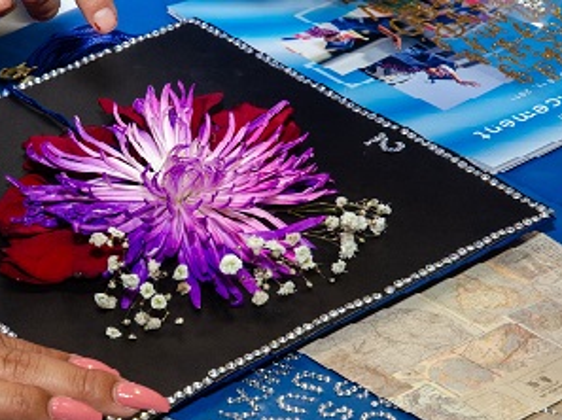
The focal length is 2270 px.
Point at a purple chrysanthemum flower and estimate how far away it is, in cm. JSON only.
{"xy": [186, 190], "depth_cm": 102.4}
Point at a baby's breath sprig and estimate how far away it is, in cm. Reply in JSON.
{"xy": [245, 265], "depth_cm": 101.7}
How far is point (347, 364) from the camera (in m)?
0.998
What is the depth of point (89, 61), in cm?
117.9
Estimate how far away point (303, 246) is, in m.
1.012
